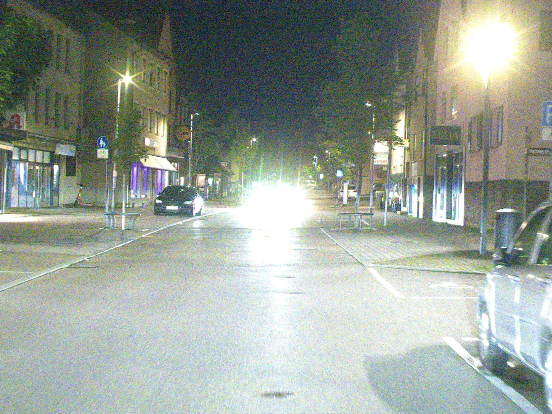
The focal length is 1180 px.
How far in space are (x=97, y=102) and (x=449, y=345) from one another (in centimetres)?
5712

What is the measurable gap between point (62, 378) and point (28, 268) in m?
12.4

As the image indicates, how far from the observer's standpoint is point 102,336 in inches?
488

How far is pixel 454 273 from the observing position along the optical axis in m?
21.6

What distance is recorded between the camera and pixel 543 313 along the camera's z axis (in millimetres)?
7786

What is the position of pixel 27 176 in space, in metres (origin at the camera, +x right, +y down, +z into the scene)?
(-11.82, -1.45, 56.30)

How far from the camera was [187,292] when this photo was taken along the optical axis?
17.5m

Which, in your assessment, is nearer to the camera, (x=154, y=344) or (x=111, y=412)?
(x=111, y=412)

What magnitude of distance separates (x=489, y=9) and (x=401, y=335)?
31.6 m

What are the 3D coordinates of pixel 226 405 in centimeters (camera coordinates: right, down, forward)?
(-35, 140, 843)

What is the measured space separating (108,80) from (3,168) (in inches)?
805

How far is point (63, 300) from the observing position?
16.1 metres

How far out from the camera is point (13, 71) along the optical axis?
2421 cm

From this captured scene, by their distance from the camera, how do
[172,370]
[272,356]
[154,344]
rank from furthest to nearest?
[154,344]
[272,356]
[172,370]

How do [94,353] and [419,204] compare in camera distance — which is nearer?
[94,353]

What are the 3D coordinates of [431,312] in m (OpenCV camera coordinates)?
(1.99, 1.34, 15.14)

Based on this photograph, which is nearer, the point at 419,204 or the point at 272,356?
the point at 272,356

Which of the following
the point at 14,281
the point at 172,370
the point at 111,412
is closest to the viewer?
the point at 111,412

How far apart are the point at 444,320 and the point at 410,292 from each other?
3788mm

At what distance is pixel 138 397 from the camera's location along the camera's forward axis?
870cm

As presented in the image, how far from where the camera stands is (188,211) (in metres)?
54.9

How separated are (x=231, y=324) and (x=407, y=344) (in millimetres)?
2437

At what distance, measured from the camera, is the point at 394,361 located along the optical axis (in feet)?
35.4
